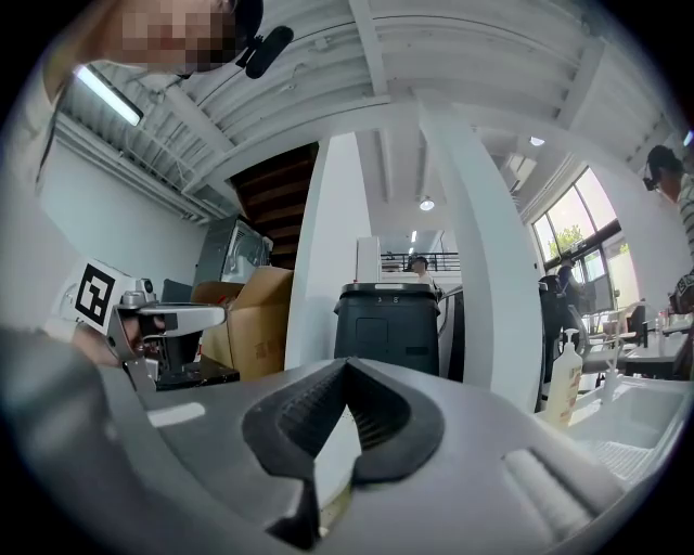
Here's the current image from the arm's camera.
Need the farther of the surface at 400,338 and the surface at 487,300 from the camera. surface at 400,338
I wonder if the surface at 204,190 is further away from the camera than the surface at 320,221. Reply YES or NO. YES
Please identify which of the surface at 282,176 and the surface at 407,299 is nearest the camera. surface at 407,299
